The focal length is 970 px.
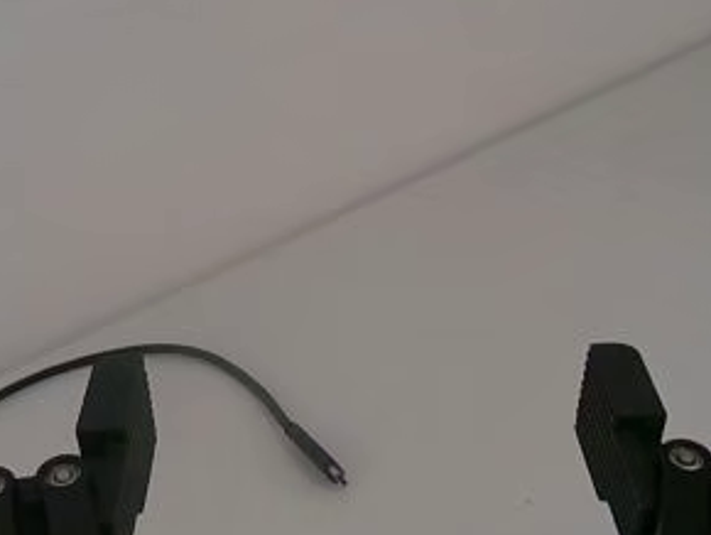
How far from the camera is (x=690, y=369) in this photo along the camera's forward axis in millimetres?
400

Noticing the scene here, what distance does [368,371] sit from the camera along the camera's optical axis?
46.0cm

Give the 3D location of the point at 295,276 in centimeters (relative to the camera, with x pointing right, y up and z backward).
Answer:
(-3.4, -0.5, -54.9)

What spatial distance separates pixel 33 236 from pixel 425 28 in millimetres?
264

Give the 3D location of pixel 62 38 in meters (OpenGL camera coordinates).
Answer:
(-0.140, 0.109, -0.465)

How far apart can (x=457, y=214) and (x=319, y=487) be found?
23.2 centimetres

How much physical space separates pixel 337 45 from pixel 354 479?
270 millimetres

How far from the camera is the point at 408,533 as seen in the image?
36.2 cm

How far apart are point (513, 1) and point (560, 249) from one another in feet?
0.631

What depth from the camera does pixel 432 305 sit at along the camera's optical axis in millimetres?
501

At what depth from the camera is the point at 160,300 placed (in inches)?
21.27

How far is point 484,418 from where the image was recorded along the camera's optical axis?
41.4 cm

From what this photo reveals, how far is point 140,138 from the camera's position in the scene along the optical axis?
50.3cm

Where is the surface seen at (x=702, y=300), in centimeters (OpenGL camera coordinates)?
(15.8, -1.5, -44.2)

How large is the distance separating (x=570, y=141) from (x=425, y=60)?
0.111 metres

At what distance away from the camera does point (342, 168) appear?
586mm

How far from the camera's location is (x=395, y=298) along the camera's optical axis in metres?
0.514

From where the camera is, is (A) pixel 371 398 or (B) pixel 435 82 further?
(B) pixel 435 82

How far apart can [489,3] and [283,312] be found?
0.246m
